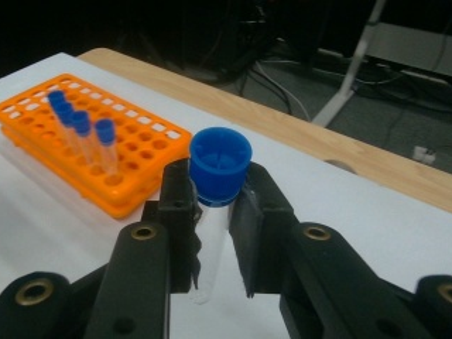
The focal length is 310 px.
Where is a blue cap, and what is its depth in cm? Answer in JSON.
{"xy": [221, 147], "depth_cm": 7.5}
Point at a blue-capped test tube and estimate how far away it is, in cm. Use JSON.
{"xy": [103, 125], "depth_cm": 24.7}
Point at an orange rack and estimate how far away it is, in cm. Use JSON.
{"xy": [151, 140], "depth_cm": 34.0}
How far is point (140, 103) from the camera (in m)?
0.475
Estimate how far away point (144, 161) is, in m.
0.316
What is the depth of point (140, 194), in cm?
31.9
